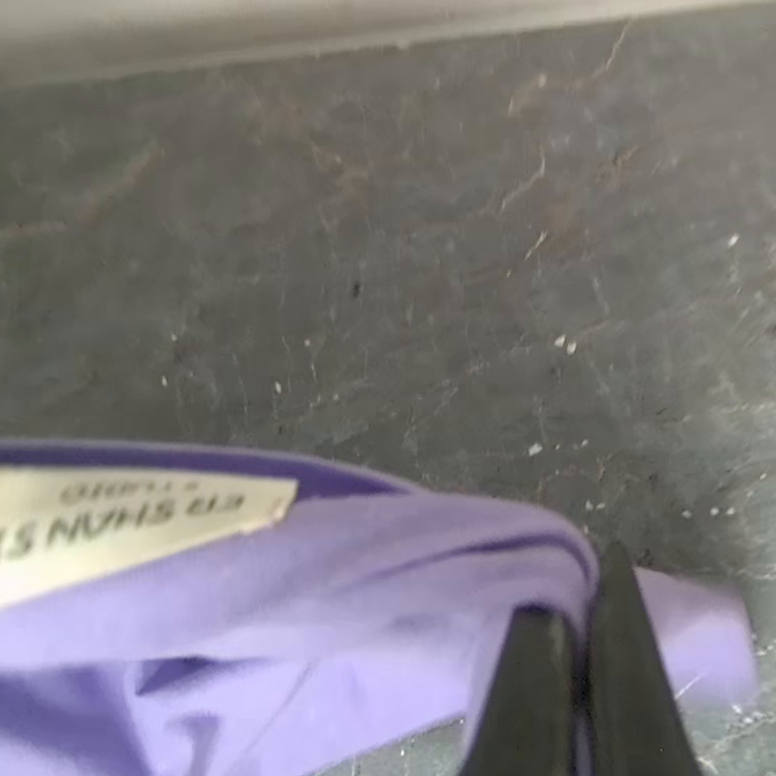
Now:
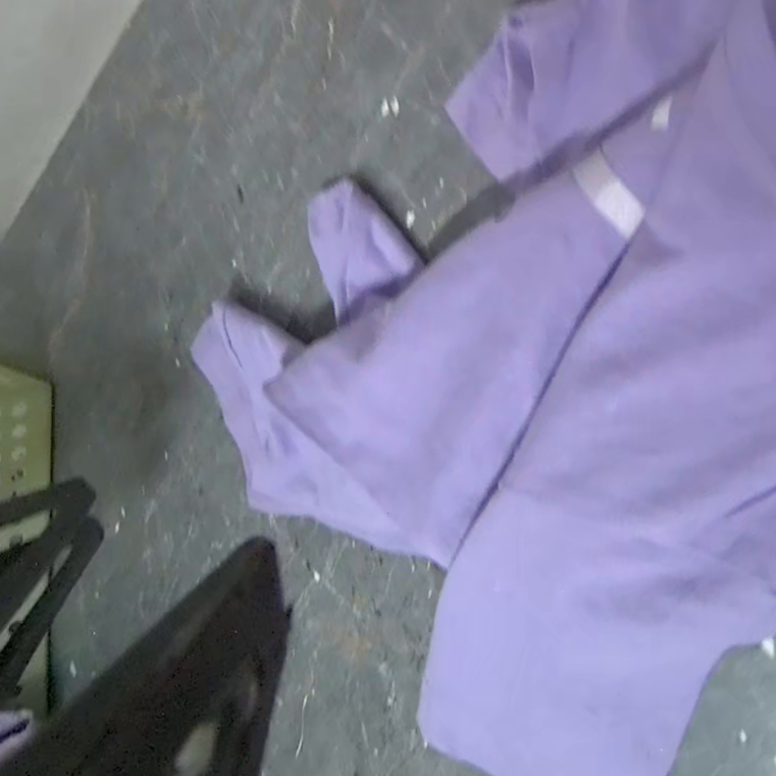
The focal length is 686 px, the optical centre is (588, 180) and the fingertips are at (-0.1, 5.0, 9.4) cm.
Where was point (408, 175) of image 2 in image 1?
[553, 412]
